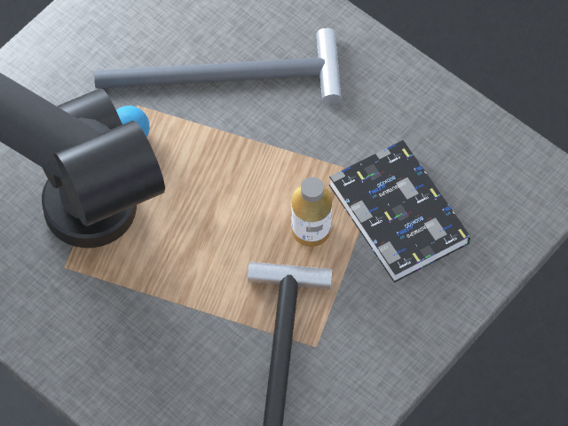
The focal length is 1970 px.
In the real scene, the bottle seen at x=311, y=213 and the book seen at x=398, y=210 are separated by 0.14 m, point to point.
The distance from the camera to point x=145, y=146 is 2.34 m.
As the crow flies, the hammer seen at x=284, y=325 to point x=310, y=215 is 0.15 m.
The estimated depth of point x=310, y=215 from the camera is 2.56 m.
